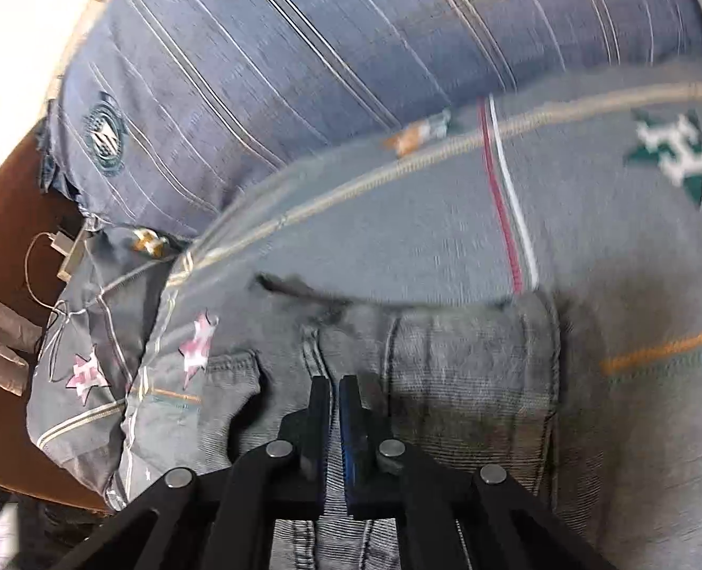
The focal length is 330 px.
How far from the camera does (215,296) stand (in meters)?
0.360

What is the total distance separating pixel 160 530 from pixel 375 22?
0.403 metres

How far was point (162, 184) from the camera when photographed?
463 mm

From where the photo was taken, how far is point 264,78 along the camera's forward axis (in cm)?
32.9

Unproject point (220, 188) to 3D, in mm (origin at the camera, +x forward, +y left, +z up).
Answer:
(456, 197, 151)

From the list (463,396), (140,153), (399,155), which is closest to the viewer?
(463,396)

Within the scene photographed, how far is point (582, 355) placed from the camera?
0.407 ft

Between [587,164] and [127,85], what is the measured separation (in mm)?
587

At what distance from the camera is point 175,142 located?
1.335 ft

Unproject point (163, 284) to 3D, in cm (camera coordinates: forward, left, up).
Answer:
(52.3, 34.0, 0.3)

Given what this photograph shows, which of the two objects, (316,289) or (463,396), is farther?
(316,289)

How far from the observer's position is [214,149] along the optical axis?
0.408 meters

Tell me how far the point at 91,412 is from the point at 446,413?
52.2 centimetres

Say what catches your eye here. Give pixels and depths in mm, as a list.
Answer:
- pants (472, 365): 124 mm

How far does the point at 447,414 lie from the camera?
11.7 centimetres

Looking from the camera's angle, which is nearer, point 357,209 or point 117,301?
point 357,209

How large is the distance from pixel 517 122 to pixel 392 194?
134 millimetres

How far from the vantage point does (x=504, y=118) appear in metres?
0.247
